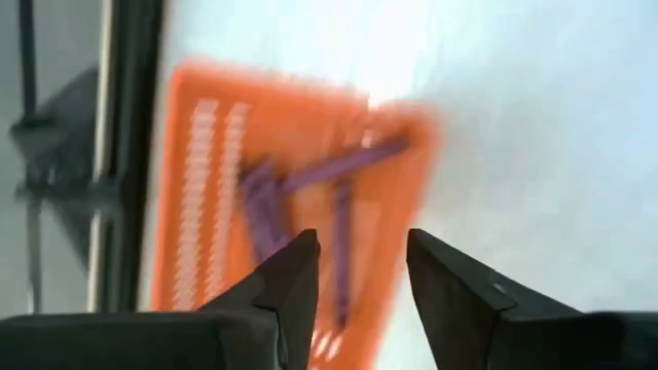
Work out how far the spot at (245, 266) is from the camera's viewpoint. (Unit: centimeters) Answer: The depth is 21.9 centimeters.
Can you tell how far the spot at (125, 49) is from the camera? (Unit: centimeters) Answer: It's roughly 19.8 centimeters from the lens.
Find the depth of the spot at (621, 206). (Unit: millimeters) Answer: I'd say 144 millimeters.
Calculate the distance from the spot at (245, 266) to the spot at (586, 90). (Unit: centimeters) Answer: Roughly 20.6 centimeters.
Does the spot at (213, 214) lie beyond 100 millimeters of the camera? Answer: yes
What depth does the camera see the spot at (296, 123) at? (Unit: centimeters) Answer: Estimated at 18.5 centimeters.
